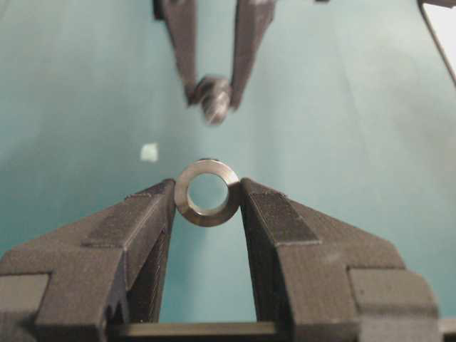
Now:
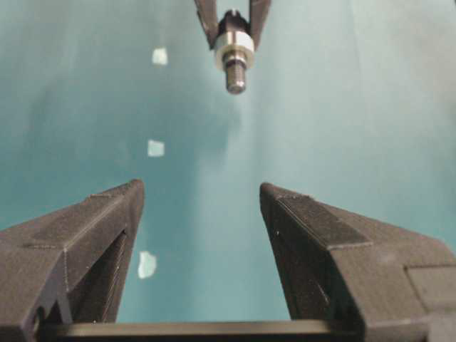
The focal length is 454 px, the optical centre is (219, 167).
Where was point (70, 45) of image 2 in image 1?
[26, 129]
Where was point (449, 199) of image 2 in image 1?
out of view
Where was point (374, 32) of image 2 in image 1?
[376, 117]
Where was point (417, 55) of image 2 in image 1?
[426, 142]
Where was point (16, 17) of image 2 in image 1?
out of view
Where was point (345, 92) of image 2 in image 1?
[352, 184]
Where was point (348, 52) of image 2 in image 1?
[350, 138]
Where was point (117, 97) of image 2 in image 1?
[78, 191]
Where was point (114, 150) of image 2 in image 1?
hidden
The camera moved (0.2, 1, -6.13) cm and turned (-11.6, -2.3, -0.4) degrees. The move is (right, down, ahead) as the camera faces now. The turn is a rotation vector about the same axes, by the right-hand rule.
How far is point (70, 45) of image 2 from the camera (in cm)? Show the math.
In image 1: (26, 129)
Lens distortion: small
Corrected for the turn = (26, 129) rotated by (11.6, 2.3, 0.4) degrees = (41, 34)
Parallax in x = 41 - 70 = -29 px
Pixels from centre = 41 - 219 = -178 px
Depth = (focal length * move right - pixels from centre * move ahead) / parallax = (454 * 0.2 - (-178) * (-6.13)) / (-29) = (90.8 - 1091.14) / (-29) = -1000.34 / (-29) = 34.5 cm
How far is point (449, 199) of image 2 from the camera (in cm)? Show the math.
In image 1: out of view, so can't triangulate
Estimated depth ≈ 33.6 cm
